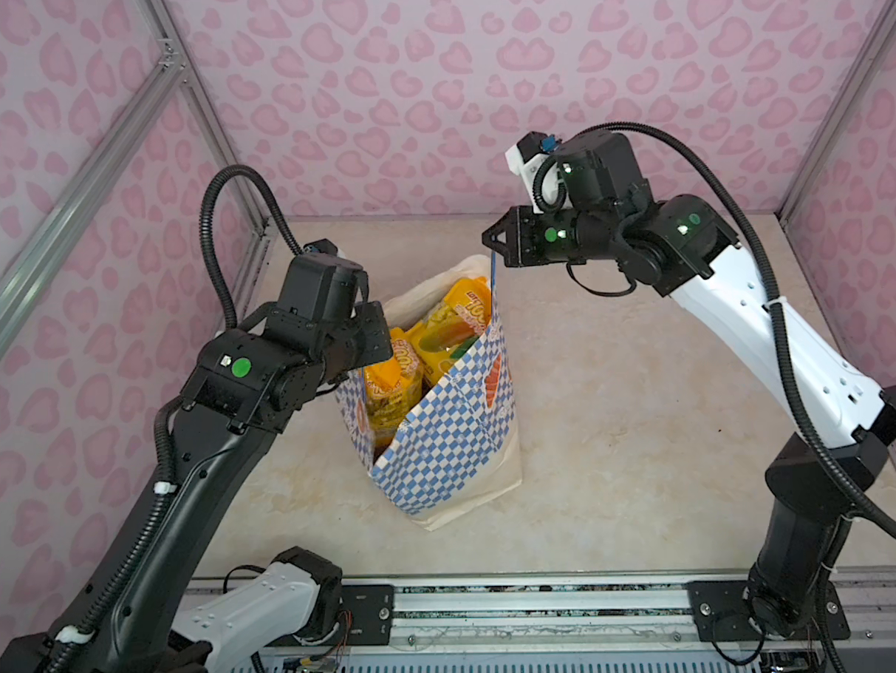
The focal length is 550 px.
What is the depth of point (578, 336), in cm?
104.2
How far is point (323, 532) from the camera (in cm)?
82.2
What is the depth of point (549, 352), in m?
1.022
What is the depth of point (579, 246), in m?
0.557
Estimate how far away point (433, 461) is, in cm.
70.6
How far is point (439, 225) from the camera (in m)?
1.227
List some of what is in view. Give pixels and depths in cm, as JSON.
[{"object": "aluminium frame strut diagonal", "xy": [94, 162], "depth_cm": 75.0}]
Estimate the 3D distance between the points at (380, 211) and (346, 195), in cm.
8.3
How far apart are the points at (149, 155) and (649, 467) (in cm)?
95.1
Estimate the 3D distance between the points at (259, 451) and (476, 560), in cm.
49.1
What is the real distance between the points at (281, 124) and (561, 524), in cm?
87.3
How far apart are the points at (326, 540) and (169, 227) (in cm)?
58.1
